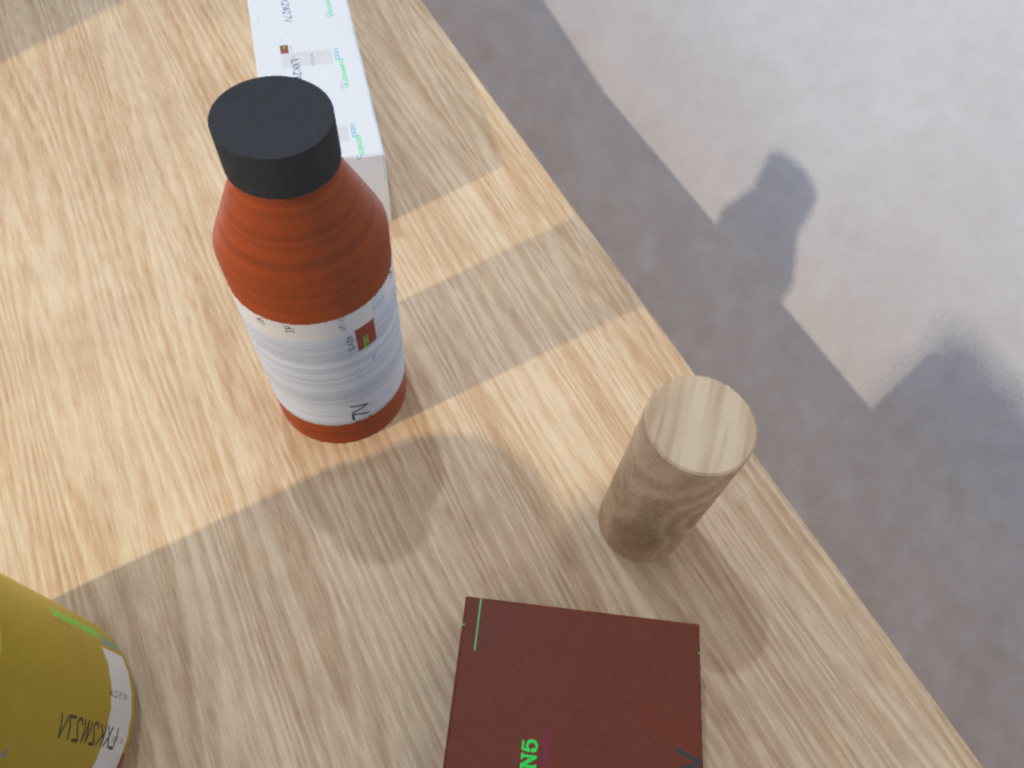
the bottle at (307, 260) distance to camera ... 0.196 m.
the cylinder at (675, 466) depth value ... 0.197 m.
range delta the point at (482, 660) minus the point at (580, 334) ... -0.096 m.
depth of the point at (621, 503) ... 0.237 m.
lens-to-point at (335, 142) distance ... 0.184 m.
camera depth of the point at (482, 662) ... 0.216 m.
